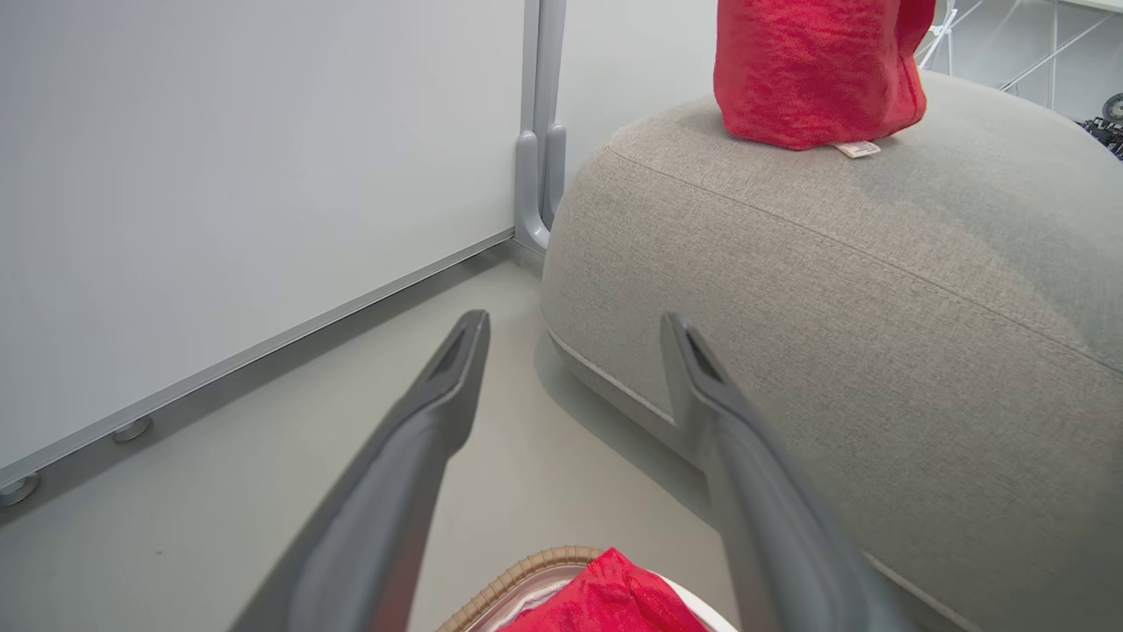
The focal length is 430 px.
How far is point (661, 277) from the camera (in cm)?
34.9
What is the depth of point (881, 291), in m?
0.269
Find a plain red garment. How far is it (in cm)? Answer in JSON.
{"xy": [817, 69], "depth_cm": 30.7}
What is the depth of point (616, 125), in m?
0.823
